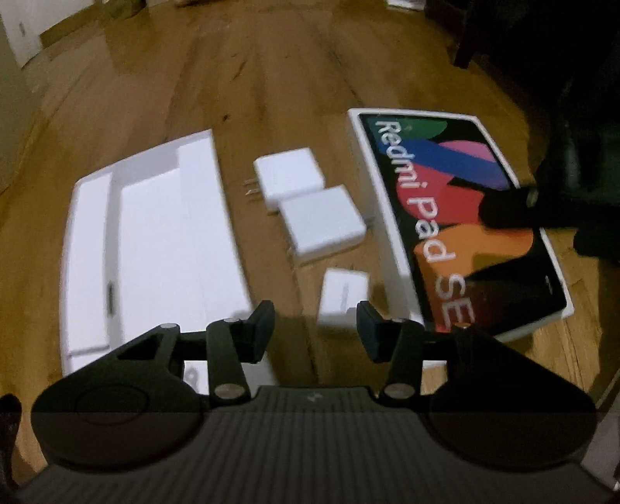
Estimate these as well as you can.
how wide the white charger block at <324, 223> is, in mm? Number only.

60

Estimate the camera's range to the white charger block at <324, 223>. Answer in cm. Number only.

22.9

